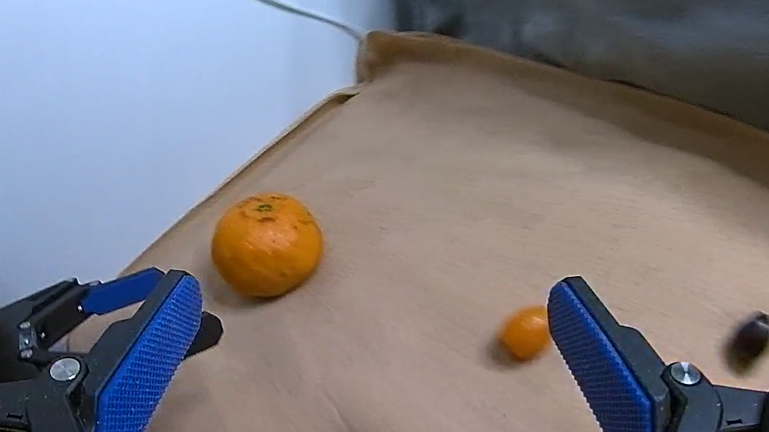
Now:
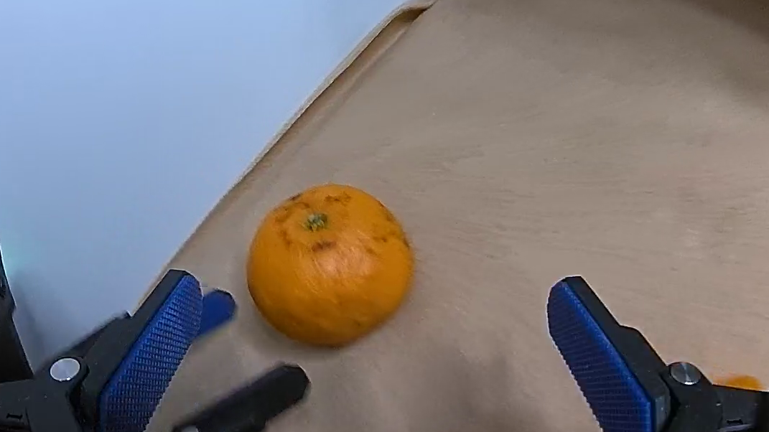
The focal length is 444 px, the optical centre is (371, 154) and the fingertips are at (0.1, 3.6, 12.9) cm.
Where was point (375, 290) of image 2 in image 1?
[297, 252]
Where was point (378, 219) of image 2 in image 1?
[302, 212]
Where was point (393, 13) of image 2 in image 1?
[329, 96]
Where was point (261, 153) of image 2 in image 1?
[222, 181]
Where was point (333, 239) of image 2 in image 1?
[273, 216]
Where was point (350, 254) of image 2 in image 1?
[283, 226]
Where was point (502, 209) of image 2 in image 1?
[385, 217]
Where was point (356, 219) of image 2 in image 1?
[289, 209]
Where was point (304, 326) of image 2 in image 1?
[247, 272]
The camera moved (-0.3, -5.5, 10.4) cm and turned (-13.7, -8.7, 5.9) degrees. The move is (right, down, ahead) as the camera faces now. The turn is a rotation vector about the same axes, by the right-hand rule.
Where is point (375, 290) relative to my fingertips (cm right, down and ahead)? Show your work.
In image 1: (297, 252)
Lens distortion: small
Without the rotation = (297, 252) rotated by (13.7, 8.7, -5.9) degrees = (371, 147)
Disparity in y = 147 − 290 = -143 px
Pixels from centre = 147 − 154 = -7 px
Depth = (focal length × move down − pixels from centre × move ahead) ÷ disparity = (444 × (-5.5) − (-7) × 10.4) ÷ (-143) = (-2442 − (-72.8)) ÷ (-143) = -2369.2 ÷ (-143) = 16.6 cm
Right of the camera = (x − centre x) × depth ÷ focal length = (375 − 371) × 16.6 ÷ 444 = 0.1 cm
Down from the camera = (y − centre y) × depth ÷ focal length = (290 − 154) × 16.6 ÷ 444 = 5.1 cm
Offset = (right, down, depth) − fingertips = (0.1, 5.1, 16.6) − (0.1, 3.6, 12.9) = (0.0, 1.5, 3.7) cm
If I closed now, would that point be between the fingertips? no
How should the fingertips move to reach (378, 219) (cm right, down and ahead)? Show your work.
In image 1: (302, 212)
Lens distortion: small
Without the rotation = (302, 212) rotated by (13.7, 8.7, -5.9) degrees = (371, 108)
Disparity in y = 108 − 219 = -111 px
Pixels from centre = 108 − 154 = -46 px
Depth = (focal length × move down − pixels from centre × move ahead) ÷ disparity = (444 × (-5.5) − (-46) × 10.4) ÷ (-111) = (-2442 − (-478.4)) ÷ (-111) = -1963.6 ÷ (-111) = 17.7 cm
Right of the camera = (x − centre x) × depth ÷ focal length = (378 − 371) × 17.7 ÷ 444 = 0.3 cm
Down from the camera = (y − centre y) × depth ÷ focal length = (219 − 154) × 17.7 ÷ 444 = 2.6 cm
Offset = (right, down, depth) − fingertips = (0.3, 2.6, 17.7) − (0.1, 3.6, 12.9) = (0.2, -1.0, 4.8) cm
If I closed now, would that point be between the fingertips? no
